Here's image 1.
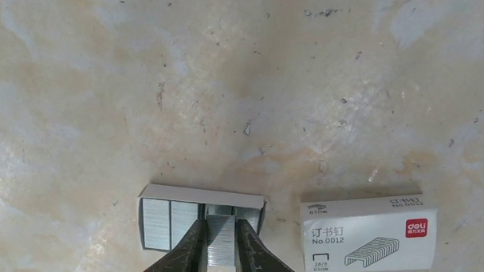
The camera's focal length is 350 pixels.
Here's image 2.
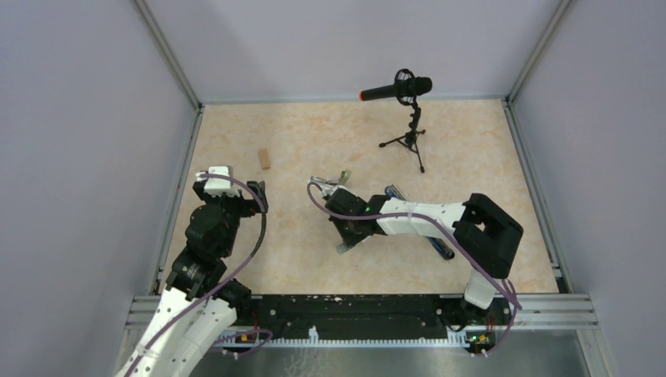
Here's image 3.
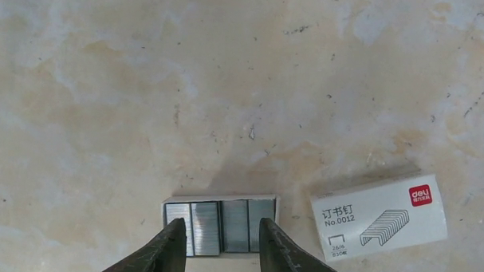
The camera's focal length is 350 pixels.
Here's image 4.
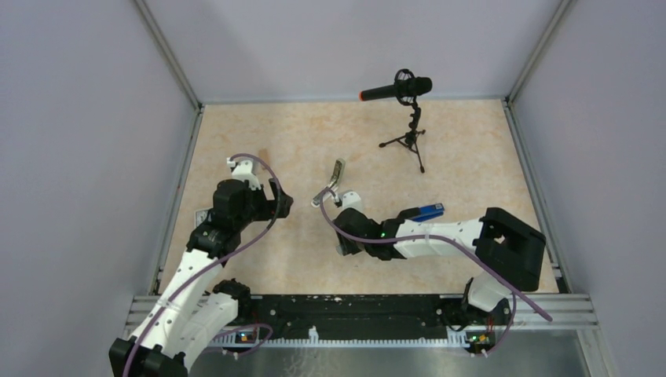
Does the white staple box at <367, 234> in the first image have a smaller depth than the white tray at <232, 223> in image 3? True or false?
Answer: True
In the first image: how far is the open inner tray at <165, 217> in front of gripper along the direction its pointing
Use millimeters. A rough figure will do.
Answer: 5
